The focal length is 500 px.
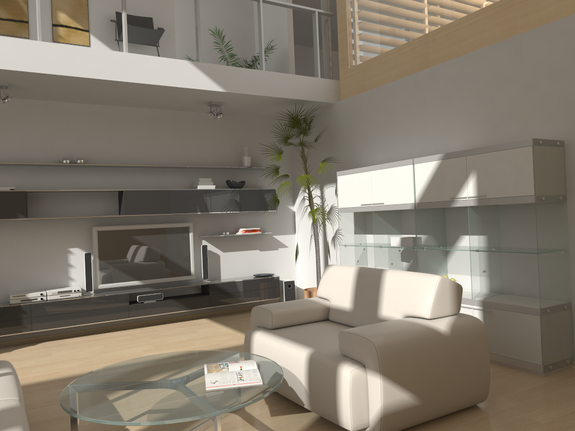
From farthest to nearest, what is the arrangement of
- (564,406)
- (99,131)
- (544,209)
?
1. (99,131)
2. (544,209)
3. (564,406)

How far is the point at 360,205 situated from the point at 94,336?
10.9 ft

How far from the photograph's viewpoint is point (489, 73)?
4.42 m

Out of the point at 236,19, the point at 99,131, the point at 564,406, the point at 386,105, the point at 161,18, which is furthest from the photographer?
the point at 236,19

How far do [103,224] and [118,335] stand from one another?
1.32m

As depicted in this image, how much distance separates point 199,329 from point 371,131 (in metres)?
3.06

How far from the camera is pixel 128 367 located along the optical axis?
304 centimetres

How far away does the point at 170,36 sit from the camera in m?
6.45

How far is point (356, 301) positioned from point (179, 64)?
3279 millimetres

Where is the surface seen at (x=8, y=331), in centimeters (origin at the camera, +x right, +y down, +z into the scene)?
(-290, 121, 516)

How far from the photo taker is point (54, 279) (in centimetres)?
567

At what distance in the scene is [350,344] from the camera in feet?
9.36

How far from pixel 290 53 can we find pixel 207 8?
164 cm

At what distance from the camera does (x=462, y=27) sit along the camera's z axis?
15.6ft

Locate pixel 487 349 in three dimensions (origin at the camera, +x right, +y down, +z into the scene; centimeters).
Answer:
(124, 83, 309)

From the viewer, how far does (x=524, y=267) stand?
4194mm

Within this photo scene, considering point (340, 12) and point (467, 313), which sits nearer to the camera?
point (467, 313)

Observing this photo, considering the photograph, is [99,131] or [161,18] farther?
[161,18]

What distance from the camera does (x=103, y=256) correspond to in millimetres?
5867

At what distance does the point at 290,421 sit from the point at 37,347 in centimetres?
343

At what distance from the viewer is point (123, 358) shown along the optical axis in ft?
15.2

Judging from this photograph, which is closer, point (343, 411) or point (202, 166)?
point (343, 411)

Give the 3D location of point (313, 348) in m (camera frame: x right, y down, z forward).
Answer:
(0.16, 0.83, 3.12)
